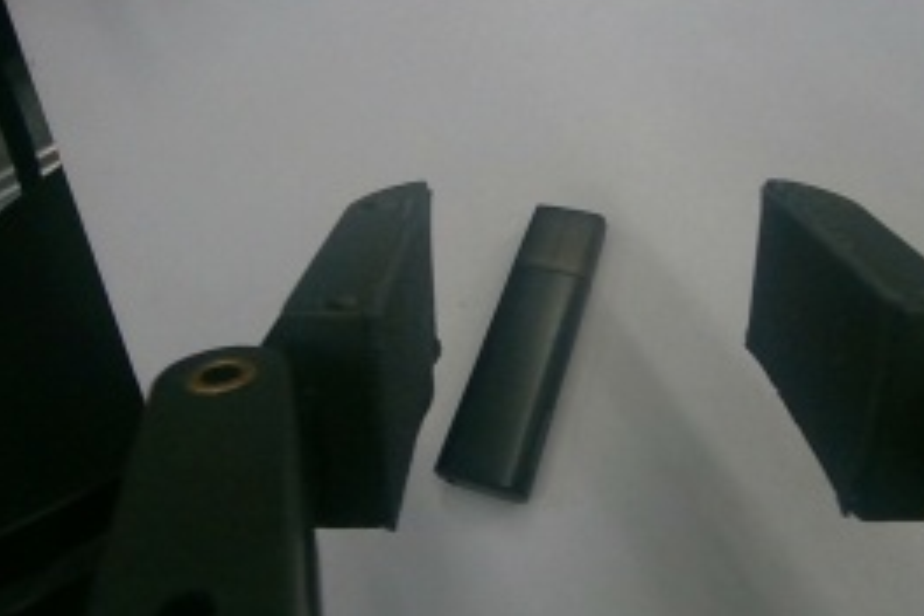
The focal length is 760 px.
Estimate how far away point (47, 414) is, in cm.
23.1
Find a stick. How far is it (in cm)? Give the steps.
Pixel: (526, 351)
Endpoints: (480, 487), (566, 209)
Size in pixels = sqrt((566 - 480)^2 + (487 - 209)^2) = 291 px
Physical size ≈ 6.0 cm
Distance from the camera = focal length * physical size / size in pixels = 760 * 6.0 / 291 = 15.7 cm
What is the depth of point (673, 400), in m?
0.15
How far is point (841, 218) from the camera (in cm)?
9.3
